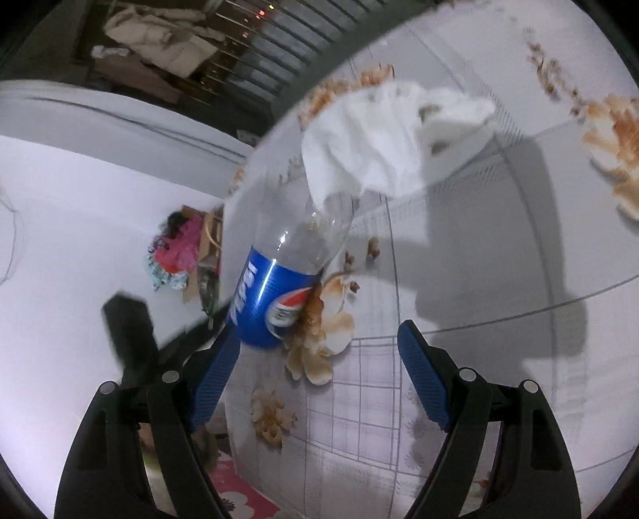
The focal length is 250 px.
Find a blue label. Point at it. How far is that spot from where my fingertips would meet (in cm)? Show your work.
Where the fingertips would meet: pixel (318, 332), depth ≈ 12.9 cm
Blue label: pixel (271, 294), depth ≈ 19.9 cm
Forward = object depth − fingertip depth = 19.9 − 12.9 = 7.0 cm
Right of the fingertips ≈ -3.8 cm
Down from the fingertips ≈ -1.2 cm
Distance = √(forward² + right² + down²) = √(7.0² + (-3.8)² + (-1.2)²) = 8.1 cm
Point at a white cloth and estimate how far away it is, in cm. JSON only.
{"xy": [393, 137], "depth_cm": 16.9}
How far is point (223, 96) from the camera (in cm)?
179.2
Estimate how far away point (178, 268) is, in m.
1.205
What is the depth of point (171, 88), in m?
1.178
